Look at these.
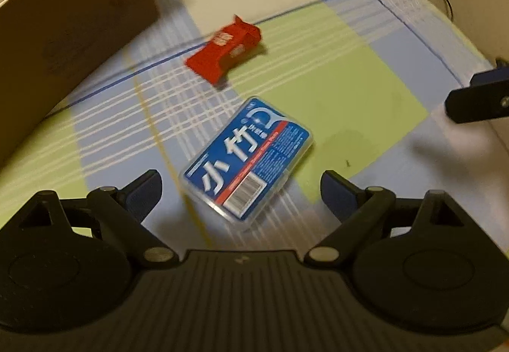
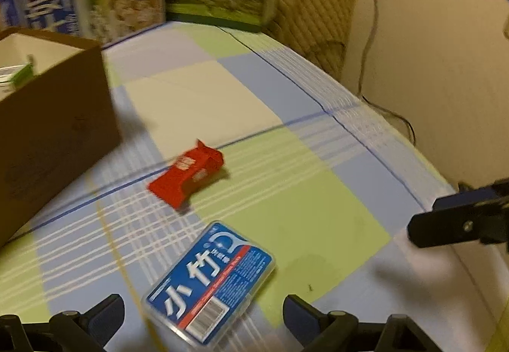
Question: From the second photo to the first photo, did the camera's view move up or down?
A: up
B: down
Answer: B

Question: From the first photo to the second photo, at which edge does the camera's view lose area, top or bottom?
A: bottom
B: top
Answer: A

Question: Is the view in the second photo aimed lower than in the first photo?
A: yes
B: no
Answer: B

